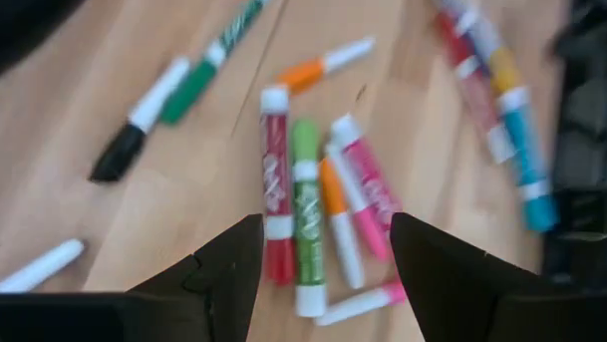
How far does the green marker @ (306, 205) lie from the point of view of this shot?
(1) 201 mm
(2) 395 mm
1
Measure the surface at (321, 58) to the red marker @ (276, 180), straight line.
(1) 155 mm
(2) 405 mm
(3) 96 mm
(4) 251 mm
3
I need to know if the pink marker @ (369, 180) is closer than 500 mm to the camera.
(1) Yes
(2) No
1
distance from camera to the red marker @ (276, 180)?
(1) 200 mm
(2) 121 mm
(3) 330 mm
1
